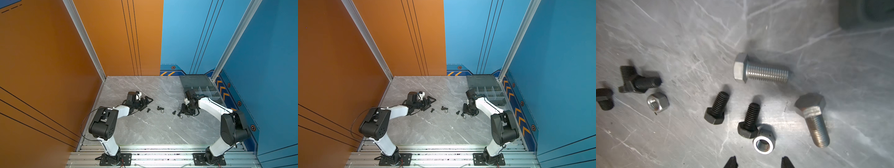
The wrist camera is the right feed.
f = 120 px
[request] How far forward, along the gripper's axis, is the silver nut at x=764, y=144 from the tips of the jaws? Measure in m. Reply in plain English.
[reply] Along the gripper's pointing direction, the silver nut at x=764, y=144 lies ahead of the fingertips by 0.040 metres.
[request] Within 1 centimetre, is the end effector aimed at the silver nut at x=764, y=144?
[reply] no
